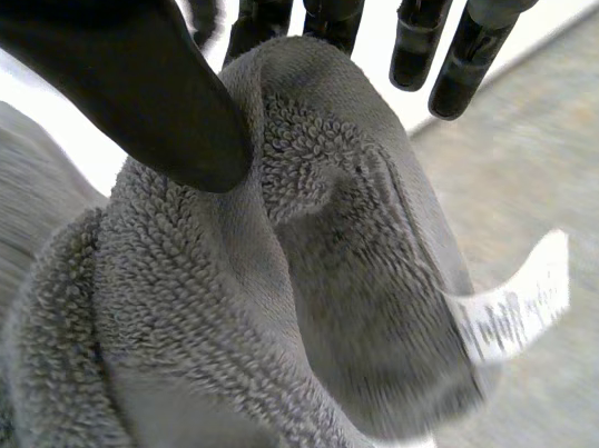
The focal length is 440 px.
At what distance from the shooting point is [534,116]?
0.72 m

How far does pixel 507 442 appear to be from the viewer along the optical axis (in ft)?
1.74

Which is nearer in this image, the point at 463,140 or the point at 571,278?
the point at 571,278

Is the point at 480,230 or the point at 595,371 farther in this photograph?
the point at 480,230

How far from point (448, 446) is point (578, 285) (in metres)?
0.26

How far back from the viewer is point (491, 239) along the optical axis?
0.66 meters

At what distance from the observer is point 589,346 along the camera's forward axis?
0.53 m

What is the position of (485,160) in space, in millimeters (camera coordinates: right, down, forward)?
(304, -104, 731)

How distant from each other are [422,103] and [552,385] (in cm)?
49.3

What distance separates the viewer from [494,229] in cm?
66.6

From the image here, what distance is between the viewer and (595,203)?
0.60 metres

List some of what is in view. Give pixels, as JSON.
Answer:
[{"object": "white label", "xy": [509, 308]}, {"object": "towel", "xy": [291, 282]}]

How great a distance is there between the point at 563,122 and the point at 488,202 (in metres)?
0.17

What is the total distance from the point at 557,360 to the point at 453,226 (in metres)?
0.24

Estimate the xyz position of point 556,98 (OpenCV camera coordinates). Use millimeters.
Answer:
(407, -201, 710)

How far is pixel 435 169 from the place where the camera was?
0.78 meters

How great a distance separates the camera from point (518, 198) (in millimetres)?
667
